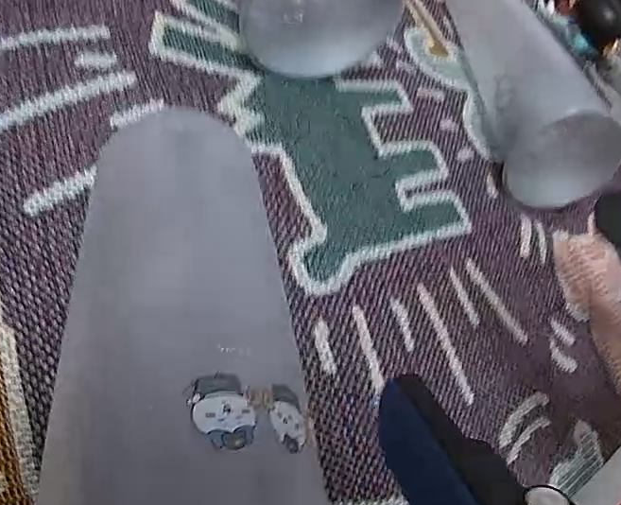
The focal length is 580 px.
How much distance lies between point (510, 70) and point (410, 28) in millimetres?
85

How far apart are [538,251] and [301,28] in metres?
0.192

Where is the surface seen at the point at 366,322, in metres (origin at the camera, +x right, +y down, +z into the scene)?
(0.025, 0.030, 0.252)

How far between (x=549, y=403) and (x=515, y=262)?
0.083 metres

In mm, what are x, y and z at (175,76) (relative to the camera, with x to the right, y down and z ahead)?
(-61, -83, 258)

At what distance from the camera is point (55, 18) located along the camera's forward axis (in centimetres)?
23.8

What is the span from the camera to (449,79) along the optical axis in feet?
1.266

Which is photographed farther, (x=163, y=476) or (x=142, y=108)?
(x=142, y=108)

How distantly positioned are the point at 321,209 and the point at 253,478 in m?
0.167

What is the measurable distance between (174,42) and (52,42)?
6.2 cm

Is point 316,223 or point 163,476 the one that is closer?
point 163,476

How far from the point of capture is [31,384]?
16.7 cm

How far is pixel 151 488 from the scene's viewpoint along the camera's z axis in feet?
0.348

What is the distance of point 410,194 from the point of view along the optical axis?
306mm

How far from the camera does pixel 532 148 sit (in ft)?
1.063

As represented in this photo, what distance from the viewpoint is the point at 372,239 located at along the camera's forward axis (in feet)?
0.907

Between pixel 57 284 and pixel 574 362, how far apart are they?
292mm

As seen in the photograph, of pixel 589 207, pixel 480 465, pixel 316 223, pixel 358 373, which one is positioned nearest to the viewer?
pixel 480 465

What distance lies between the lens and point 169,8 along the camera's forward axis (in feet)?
0.910

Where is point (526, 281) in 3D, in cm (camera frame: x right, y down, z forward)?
(12.8, 1.8, 32.7)

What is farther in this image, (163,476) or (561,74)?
(561,74)

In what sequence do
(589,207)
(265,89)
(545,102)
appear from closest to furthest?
(265,89), (545,102), (589,207)

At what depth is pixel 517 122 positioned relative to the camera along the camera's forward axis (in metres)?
0.325
